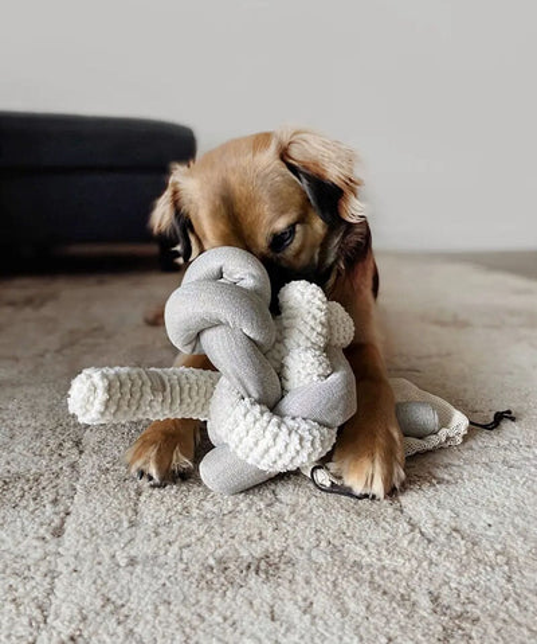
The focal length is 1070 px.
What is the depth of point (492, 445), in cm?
100.9
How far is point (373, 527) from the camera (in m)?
0.867
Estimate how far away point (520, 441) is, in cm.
102.1
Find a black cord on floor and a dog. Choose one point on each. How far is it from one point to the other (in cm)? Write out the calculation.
Black cord on floor: pixel (496, 420), depth ~ 106.3 cm
Dog: pixel (293, 244), depth ~ 115.4 cm
Difference across the image ~ 26.8 cm
Depth difference = 115.4 - 106.3 = 9.1 cm
Total distance = sqrt(difference across the image**2 + depth difference**2) = sqrt(26.8**2 + 9.1**2) = 28.3 cm
